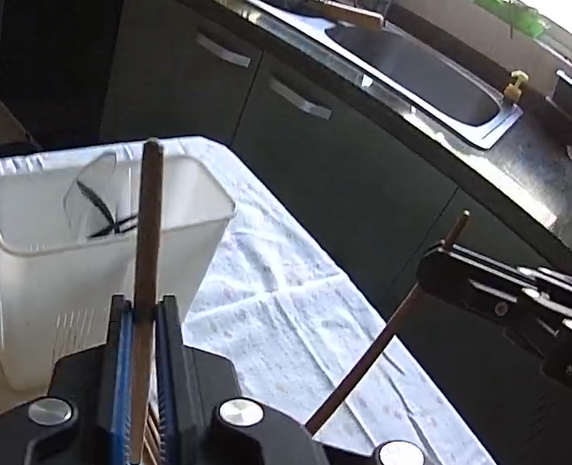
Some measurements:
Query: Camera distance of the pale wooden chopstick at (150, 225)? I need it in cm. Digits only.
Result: 11.6
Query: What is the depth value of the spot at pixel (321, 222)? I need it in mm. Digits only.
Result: 912
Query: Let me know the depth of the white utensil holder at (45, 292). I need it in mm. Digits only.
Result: 254
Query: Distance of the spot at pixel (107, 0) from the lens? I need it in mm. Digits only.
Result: 1053
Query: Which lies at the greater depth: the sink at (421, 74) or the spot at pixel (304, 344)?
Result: sink at (421, 74)
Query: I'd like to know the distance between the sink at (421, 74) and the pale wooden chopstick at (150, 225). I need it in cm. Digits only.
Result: 111.5
